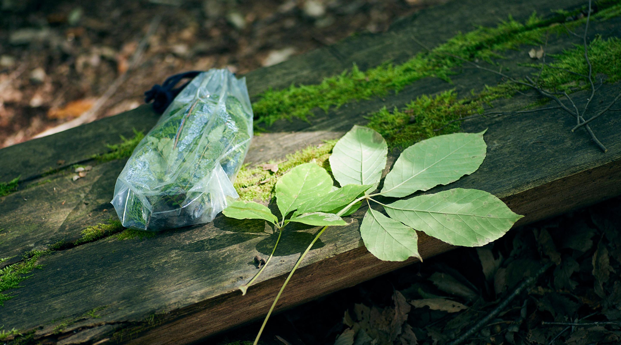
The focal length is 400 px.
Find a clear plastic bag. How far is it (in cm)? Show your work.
Location: (188, 156)
Edge pixels: (138, 228), (243, 78)
Apparent size = √((243 - 138)² + (228 - 78)²) = 183 px
Real size ≈ 17.6 cm
Distance from the camera = focal length × real size / apparent size = 400 × 17.6 / 183 = 38.5 cm
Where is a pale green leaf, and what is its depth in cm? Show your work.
Location: (456, 216)
Edge pixels: (384, 208), (520, 218)
Apparent size = √((520 - 384)² + (218 - 208)²) = 136 px
Real size ≈ 11.2 cm
Distance from the camera = focal length × real size / apparent size = 400 × 11.2 / 136 = 32.9 cm
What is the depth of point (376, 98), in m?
0.477
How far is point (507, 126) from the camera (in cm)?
40.6
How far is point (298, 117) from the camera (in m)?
0.481
